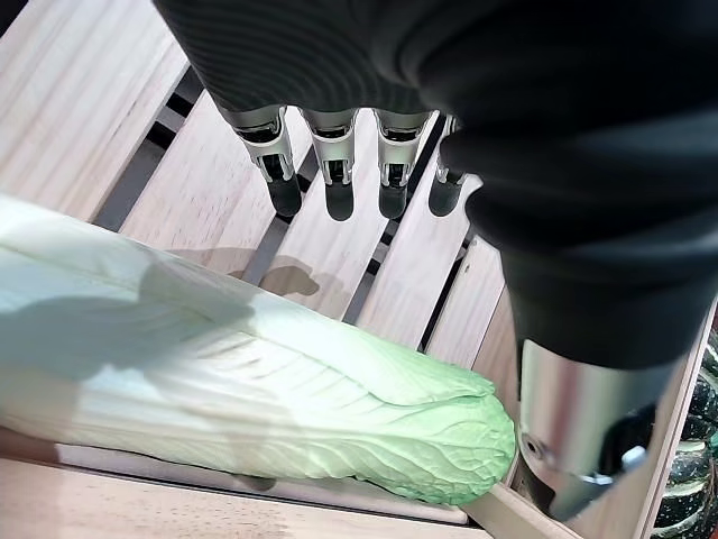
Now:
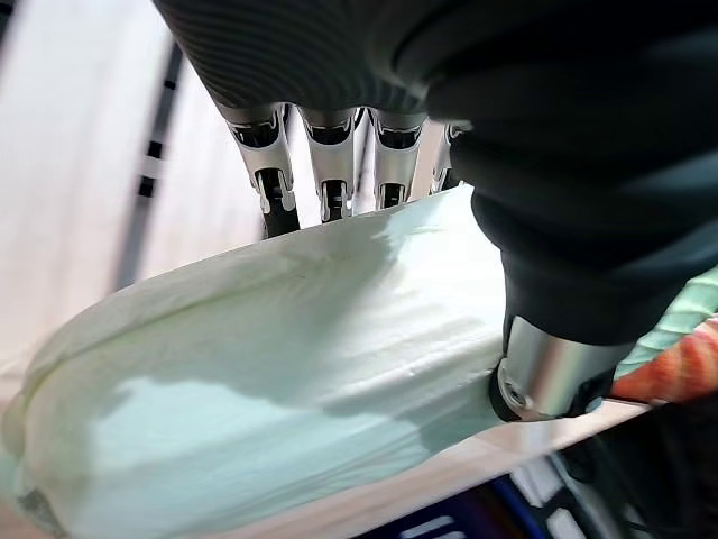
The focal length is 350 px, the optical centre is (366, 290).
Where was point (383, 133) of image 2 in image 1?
on the gripper
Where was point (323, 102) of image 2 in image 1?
on the gripper
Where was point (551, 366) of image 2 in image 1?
on the gripper
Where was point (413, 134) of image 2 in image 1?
on the gripper
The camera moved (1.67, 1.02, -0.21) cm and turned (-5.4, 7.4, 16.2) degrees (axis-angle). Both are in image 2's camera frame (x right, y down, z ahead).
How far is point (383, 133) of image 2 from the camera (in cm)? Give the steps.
Same point in image 1: it moves with the camera, so can't triangulate
Depth by eye: about 12.4 cm
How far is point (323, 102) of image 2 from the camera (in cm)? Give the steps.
Same point in image 1: it moves with the camera, so can't triangulate
Depth by eye: about 7.8 cm
